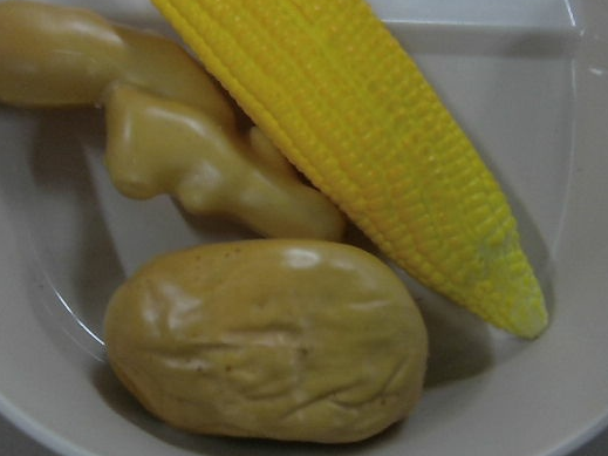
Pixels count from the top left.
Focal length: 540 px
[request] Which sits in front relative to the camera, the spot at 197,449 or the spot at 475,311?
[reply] the spot at 197,449
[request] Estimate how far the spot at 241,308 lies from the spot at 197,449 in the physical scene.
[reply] approx. 3.9 cm
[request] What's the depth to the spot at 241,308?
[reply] approx. 12.9 cm
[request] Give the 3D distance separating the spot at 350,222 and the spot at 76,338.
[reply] approx. 9.5 cm
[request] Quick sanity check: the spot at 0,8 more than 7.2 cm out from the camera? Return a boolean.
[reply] true
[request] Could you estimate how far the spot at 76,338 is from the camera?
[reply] approx. 17.0 cm
